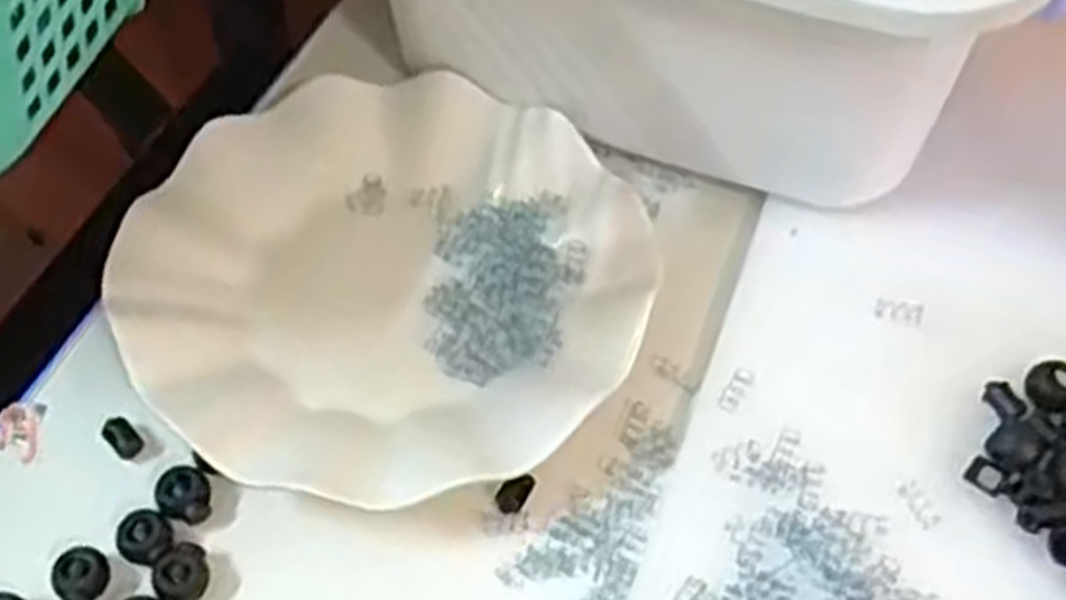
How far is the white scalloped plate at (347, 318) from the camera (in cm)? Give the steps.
Edge pixels: (100, 294), (657, 294)
Actual size ≈ 19.8 cm
Size in the image = 657 - 100 = 557 px
Focal length ≈ 1180 px
Depth = focal length * actual size / size in the image = 1180 * 19.8 / 557 = 41.9 cm
